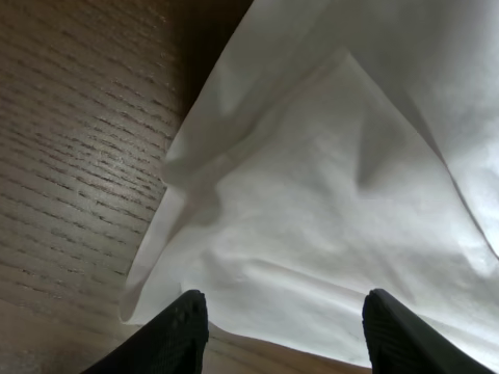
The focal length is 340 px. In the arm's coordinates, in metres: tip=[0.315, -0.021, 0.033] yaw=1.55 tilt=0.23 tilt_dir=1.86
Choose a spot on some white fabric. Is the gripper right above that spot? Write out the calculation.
White fabric: at (389, 162)
Going straight down, the gripper lands at: (259, 229)
Offset right in the image ~ 0.052 m
Offset up in the image ~ 0.025 m
Image right, in the arm's axes = (cos(yaw), sin(yaw)) = (cos(1.55), sin(1.55)) = (0.021, 1.000)
Image up, in the arm's axes = (-sin(yaw), cos(yaw)) = (-1.000, 0.021)
Move = offset right * image right + offset up * image up = 0.052 * (0.021, 1.000) + 0.025 * (-1.000, 0.021) = (-0.024, 0.053) m
New position = tip + move = (0.315, -0.021) + (-0.024, 0.053) = (0.291, 0.032) m
Distance to move = sqrt((-0.024)**2 + 0.053**2) = 0.058 m
Lined up (within 0.02 m)? 0.058 >= 0.02, so no
